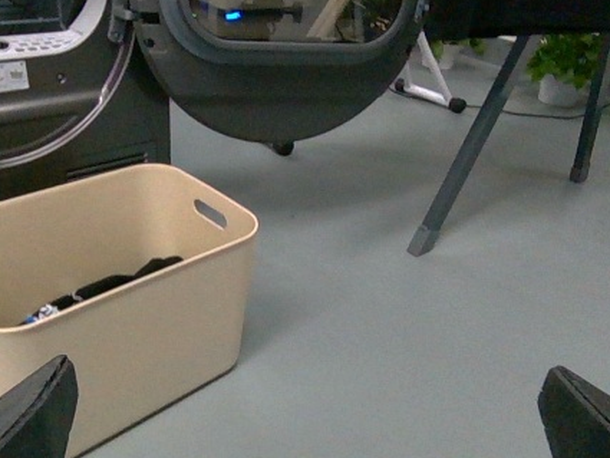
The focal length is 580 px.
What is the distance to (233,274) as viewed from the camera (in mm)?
717

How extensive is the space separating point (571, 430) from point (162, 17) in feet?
3.03

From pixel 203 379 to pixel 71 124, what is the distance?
1.538 ft

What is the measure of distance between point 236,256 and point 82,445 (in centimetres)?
29.4

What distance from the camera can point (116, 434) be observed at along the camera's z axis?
70.4 cm

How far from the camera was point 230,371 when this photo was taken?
855 mm

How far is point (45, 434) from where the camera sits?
0.08 m

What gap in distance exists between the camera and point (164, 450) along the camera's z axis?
700 millimetres

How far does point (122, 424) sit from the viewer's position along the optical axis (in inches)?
26.93

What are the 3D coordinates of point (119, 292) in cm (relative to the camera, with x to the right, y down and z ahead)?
(-19.7, 6.7, 59.1)

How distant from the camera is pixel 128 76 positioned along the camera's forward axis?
36.97 inches

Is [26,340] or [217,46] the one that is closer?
[26,340]

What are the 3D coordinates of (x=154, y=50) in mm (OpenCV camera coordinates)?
(-244, -287, 928)

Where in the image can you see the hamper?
(138, 325)

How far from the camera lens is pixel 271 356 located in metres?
0.90
